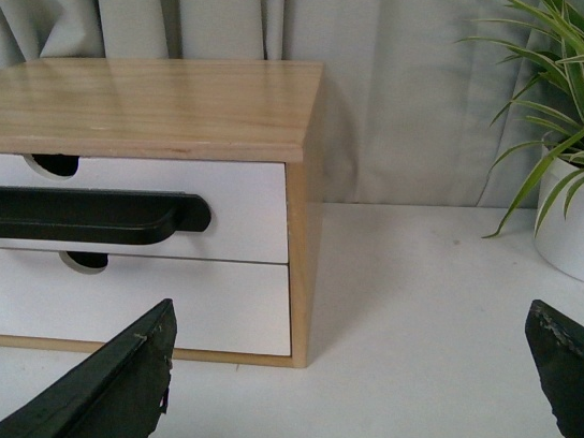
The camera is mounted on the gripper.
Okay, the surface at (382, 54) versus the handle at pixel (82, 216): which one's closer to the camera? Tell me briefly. The handle at pixel (82, 216), by the look of it.
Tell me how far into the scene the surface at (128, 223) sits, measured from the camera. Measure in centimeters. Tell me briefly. 27.1 centimeters from the camera.
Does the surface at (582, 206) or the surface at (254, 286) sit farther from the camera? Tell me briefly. The surface at (582, 206), I'd say.
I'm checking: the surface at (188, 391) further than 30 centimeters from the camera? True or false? true
